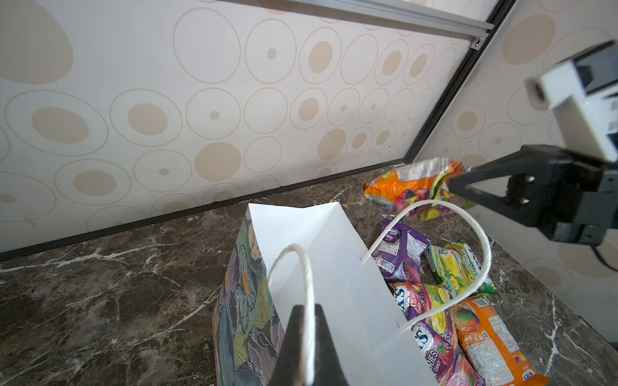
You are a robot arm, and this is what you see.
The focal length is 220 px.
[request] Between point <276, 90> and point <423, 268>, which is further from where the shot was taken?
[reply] Point <423, 268> is further.
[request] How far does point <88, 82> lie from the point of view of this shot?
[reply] Looks like 31.2 cm.
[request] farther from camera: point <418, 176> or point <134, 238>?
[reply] That would be point <134, 238>.
